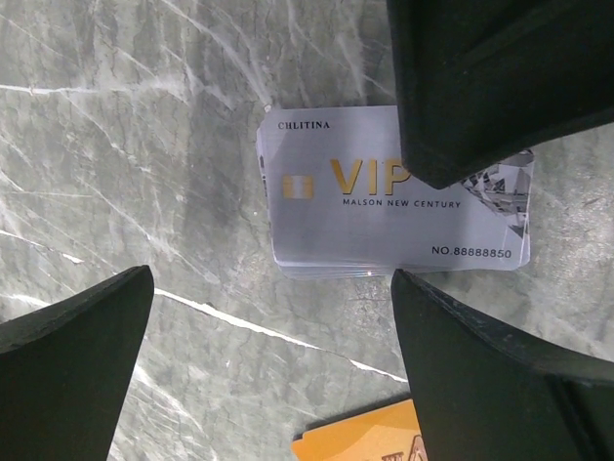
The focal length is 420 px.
Looking at the image, how far left or right of the fingertips is the orange-gold card at <379, 436>?
Answer:
Around 5 centimeters right.
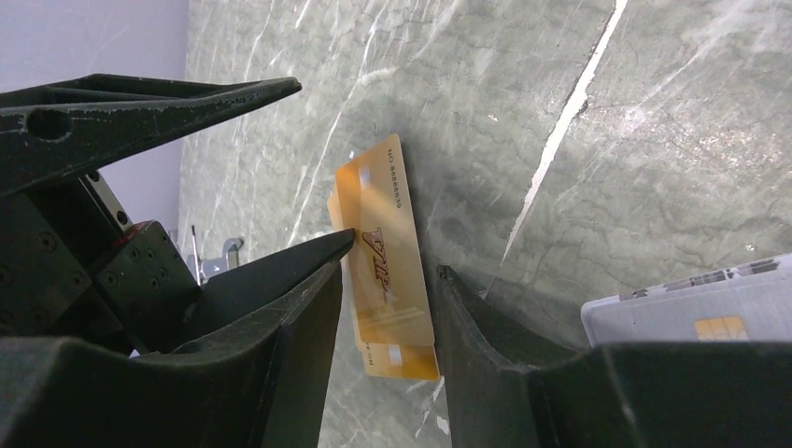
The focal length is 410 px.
Looking at the image, how far left or right of the fingertips is the orange-gold rectangular plastic card at <370, 207>?
Answer:
Around 1 centimeter left.
